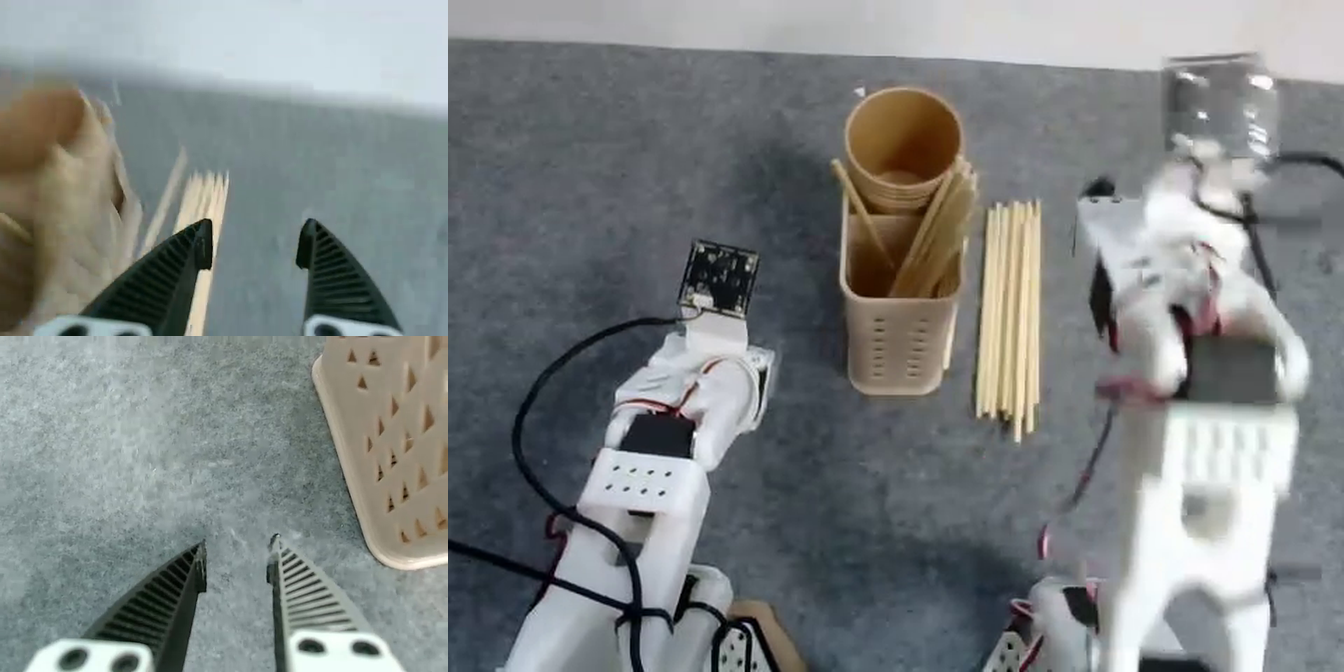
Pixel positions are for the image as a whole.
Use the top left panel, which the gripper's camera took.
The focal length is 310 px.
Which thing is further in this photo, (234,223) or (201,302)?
(234,223)

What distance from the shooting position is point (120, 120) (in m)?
0.401

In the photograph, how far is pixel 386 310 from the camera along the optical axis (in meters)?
0.079

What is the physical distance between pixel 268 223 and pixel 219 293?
8.9cm

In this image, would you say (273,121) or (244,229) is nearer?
(244,229)

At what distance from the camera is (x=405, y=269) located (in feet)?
1.100

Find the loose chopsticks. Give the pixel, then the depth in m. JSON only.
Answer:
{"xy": [203, 196], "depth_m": 0.355}

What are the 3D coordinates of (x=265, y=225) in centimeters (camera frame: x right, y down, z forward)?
(3.6, 6.3, 34.4)

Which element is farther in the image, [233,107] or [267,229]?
[233,107]

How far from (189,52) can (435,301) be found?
1.314 feet

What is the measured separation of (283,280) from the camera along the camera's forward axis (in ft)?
1.032

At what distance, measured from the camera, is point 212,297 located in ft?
0.980

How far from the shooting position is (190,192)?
1.169 feet

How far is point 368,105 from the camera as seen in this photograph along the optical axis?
0.466 m

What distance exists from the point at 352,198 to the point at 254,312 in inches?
6.86

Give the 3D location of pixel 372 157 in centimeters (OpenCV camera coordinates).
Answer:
(18.2, -1.4, 41.4)

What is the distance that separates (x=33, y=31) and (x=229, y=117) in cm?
27.2

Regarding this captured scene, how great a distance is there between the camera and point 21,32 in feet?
1.330
